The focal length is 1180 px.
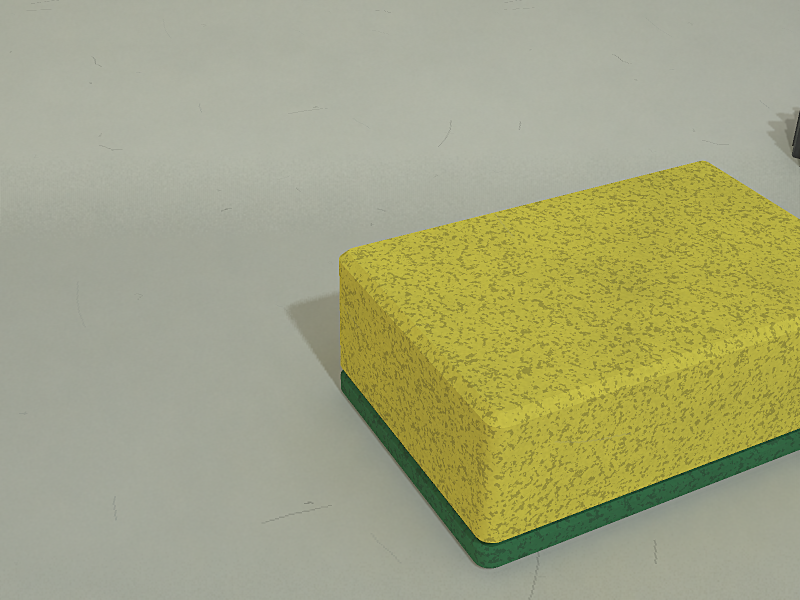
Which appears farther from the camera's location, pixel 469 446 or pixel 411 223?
pixel 411 223

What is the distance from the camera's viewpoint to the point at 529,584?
0.234m

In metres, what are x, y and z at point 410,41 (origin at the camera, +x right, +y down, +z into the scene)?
(0.004, -0.104, 0.475)

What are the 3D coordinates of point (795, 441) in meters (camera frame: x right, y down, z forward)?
(0.088, 0.032, 0.265)

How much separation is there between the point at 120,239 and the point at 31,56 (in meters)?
0.150

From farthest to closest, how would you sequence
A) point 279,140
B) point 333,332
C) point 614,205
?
point 279,140, point 333,332, point 614,205

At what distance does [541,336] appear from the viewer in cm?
23.6

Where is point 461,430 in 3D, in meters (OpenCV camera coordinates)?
(0.012, 0.025, 0.227)

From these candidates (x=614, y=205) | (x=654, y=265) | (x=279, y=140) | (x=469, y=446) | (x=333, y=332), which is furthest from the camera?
(x=279, y=140)

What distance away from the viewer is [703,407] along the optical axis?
0.241 metres

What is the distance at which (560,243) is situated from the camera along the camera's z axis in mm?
267

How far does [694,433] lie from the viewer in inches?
9.63

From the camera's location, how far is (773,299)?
249 mm

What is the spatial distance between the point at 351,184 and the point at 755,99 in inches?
6.35

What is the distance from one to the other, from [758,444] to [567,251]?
0.196 feet

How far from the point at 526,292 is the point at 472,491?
46mm

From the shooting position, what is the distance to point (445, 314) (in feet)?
0.795

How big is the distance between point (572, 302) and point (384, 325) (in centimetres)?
4.0

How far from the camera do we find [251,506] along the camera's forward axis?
0.251 meters

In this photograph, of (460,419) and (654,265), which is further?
(654,265)

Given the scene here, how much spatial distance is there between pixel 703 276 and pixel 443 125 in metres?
0.171

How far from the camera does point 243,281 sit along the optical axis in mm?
324
